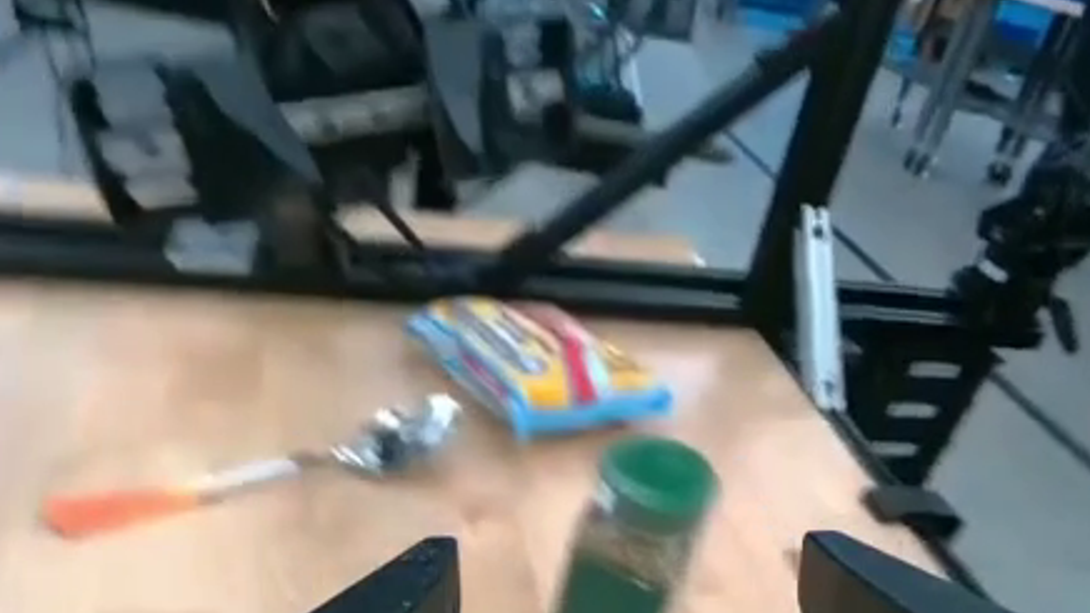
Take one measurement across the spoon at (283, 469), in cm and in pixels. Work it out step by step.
Real span ≈ 19.5 cm
Edges: (54, 530), (455, 424)
Span in the image = √((455 − 54)² + (530 − 424)²) = 415 px
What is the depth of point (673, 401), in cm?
54.3
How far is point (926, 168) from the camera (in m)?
4.433
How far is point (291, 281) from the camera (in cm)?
56.0
